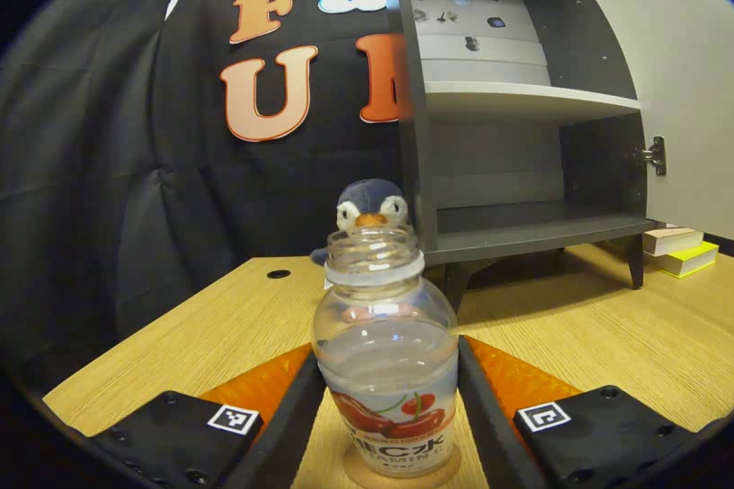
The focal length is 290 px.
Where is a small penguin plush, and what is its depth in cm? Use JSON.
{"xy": [371, 203], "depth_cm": 37.7}
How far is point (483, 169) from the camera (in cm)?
55.9
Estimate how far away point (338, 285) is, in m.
0.112
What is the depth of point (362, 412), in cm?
9.8
